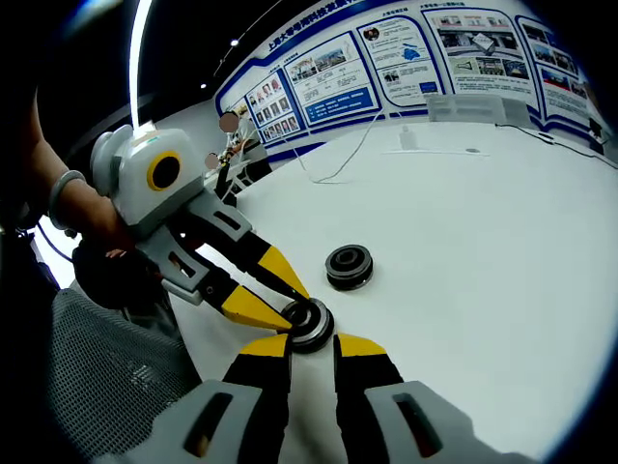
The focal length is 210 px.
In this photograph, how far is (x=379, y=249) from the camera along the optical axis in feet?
0.664

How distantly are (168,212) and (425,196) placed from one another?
30.0 cm

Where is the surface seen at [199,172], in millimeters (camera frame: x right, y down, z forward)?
(-89, -52, 137)

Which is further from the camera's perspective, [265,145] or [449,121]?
[265,145]

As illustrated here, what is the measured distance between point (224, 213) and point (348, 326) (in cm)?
13.2

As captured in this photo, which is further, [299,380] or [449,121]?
[449,121]

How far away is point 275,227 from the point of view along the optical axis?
1.086 ft

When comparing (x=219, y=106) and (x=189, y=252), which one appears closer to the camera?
(x=189, y=252)

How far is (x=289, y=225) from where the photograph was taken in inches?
12.65

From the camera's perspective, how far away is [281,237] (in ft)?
0.974

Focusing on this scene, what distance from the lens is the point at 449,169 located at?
0.298 m

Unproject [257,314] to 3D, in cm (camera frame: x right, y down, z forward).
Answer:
(-3.5, 4.8, 12.0)

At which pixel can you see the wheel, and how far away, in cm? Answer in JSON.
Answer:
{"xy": [309, 324], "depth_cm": 13.3}

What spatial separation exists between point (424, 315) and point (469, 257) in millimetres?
75

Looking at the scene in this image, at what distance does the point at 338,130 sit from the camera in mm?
2417

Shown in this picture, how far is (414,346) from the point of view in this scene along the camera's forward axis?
110 mm

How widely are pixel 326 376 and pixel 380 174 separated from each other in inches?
14.15

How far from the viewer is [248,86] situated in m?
2.722
